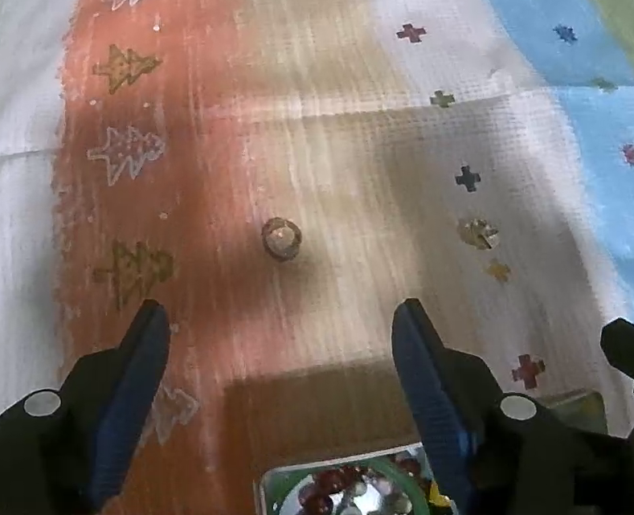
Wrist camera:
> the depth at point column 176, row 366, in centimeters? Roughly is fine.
It's about 22 centimeters away.
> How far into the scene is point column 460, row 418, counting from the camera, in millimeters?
79 millimeters.
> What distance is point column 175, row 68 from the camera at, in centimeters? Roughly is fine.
Around 28 centimeters.
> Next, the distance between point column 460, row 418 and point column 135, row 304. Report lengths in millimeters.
They're about 185 millimeters apart.
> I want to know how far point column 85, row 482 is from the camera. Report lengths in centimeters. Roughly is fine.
It's 7 centimeters away.
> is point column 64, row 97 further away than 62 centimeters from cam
No.
